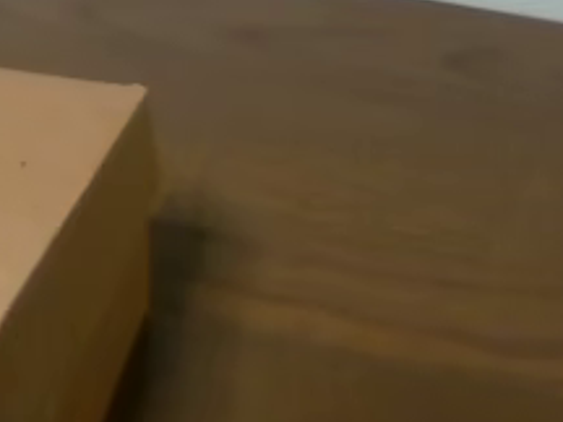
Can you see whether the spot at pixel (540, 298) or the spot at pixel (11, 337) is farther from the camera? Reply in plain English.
The spot at pixel (540, 298) sits farther back.
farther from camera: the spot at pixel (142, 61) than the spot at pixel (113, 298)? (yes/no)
yes
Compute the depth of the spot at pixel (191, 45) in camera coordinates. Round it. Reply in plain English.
Looks like 51 cm.
